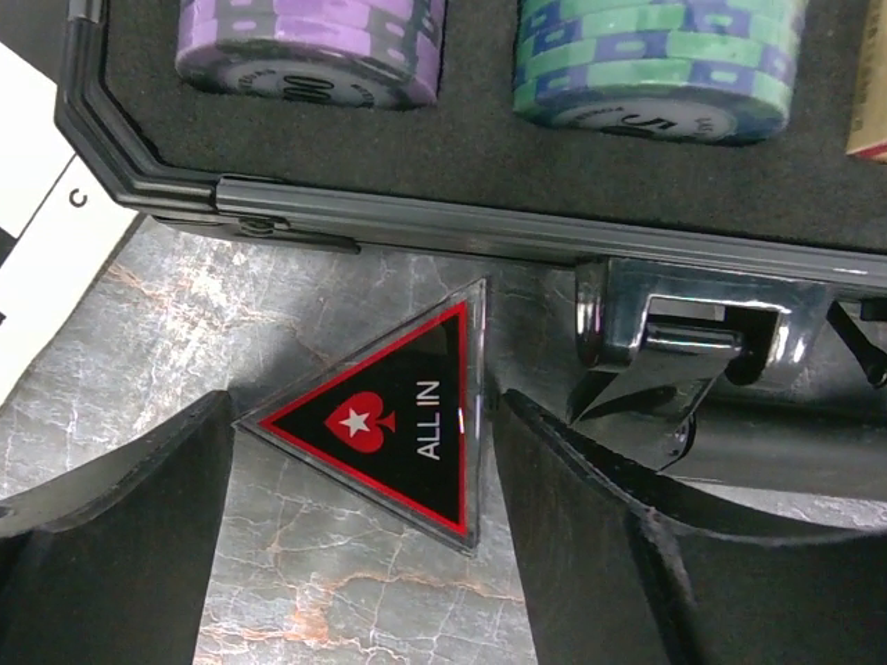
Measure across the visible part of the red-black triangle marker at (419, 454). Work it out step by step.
Actual span ≈ 5.9 cm
Edges: (359, 349), (473, 548)
Apparent span = sqrt((473 - 359)^2 + (548 - 349)^2) = 229 px
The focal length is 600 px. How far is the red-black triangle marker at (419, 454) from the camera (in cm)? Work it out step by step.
Depth = focal length * actual span / apparent span = 600 * 5.9 / 229 = 15.5 cm
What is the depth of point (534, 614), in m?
0.110
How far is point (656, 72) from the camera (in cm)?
7.5
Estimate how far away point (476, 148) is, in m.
0.092
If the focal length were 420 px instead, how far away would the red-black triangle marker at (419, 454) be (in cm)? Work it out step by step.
Depth = focal length * actual span / apparent span = 420 * 5.9 / 229 = 10.8 cm
